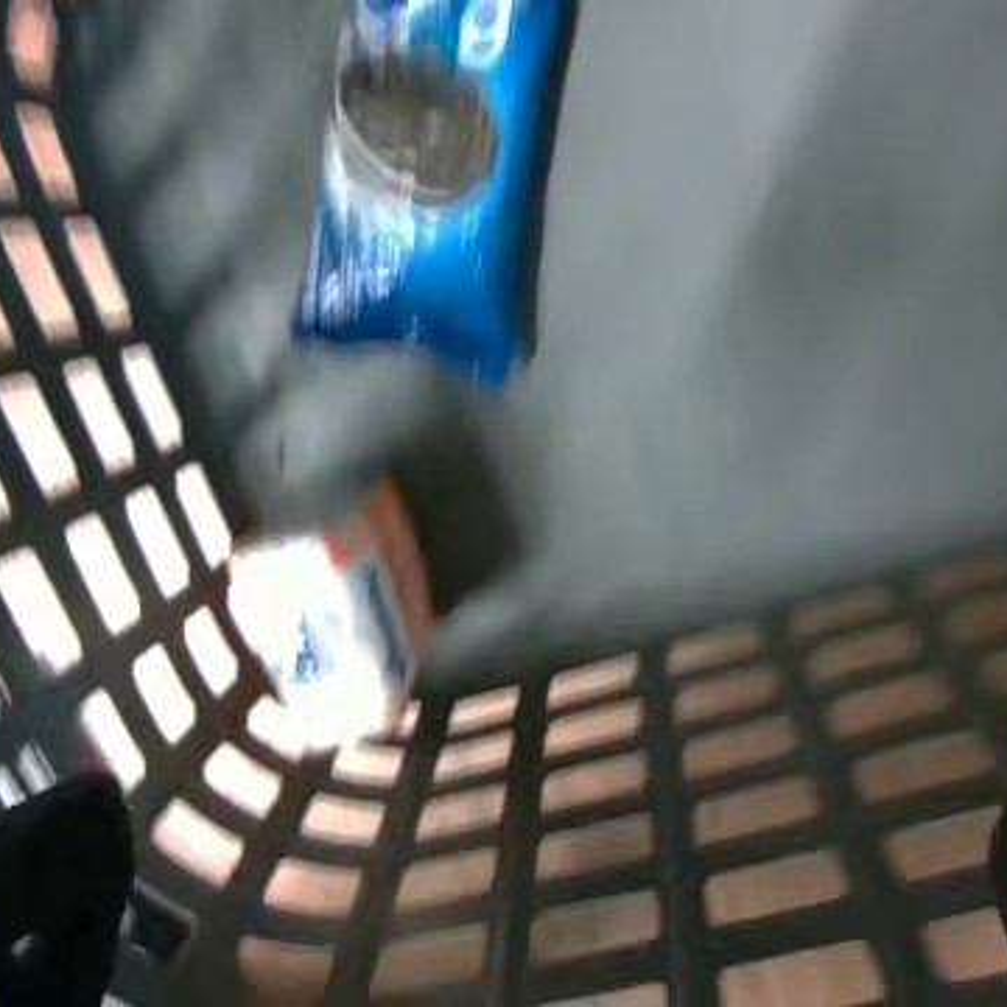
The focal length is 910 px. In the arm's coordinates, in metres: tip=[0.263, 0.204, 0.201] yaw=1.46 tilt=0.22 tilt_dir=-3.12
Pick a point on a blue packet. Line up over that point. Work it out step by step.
Blue packet: pixel (446, 60)
Spot straight below the gripper: (570, 474)
Gap right in the image ≈ -0.031 m
Gap up in the image ≈ 0.108 m
Image right, in the arm's axes = (cos(yaw), sin(yaw)) = (cos(1.46), sin(1.46)) = (0.111, 0.994)
Image up, in the arm's axes = (-sin(yaw), cos(yaw)) = (-0.994, 0.111)
Move = gap right × image right + gap up × image up = -0.031 × (0.111, 0.994) + 0.108 × (-0.994, 0.111) = (-0.111, -0.019) m
Target = tip + move = (0.263, 0.204) + (-0.111, -0.019) = (0.152, 0.185) m
Length of the move = √((-0.111)² + (-0.019)²) = 0.113 m
Lined up before the move (within 0.02 m)? 0.113 ≥ 0.02, so no
